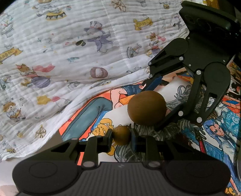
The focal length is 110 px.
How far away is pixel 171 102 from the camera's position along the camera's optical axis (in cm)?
20.8

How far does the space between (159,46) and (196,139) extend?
267mm

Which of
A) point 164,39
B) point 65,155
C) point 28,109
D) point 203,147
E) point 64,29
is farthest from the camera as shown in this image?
point 164,39

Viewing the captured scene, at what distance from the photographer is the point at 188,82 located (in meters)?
0.232

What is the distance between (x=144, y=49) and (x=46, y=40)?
0.227 metres

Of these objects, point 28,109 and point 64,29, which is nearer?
point 64,29

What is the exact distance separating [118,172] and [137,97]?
131 mm

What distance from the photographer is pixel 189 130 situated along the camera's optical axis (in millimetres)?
151

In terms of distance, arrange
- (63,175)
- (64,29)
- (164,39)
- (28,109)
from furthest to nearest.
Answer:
(164,39), (28,109), (64,29), (63,175)

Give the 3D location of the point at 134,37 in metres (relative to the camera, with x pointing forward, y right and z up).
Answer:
(0.229, 0.030, 0.158)

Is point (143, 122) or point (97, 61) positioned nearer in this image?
point (143, 122)

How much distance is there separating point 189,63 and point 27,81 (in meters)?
0.289

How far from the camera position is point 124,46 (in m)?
0.227

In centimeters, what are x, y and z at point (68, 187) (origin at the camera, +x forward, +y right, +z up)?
(3.5, -2.4, -3.7)

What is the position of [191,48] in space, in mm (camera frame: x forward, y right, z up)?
(135, 112, 90)

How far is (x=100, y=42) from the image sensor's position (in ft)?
0.649

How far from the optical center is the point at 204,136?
0.430ft

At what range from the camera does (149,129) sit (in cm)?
17.2

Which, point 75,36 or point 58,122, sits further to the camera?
point 58,122

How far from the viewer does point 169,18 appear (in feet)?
0.842

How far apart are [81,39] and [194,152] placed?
0.235 m

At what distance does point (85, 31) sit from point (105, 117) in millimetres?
169

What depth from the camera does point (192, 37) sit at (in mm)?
134
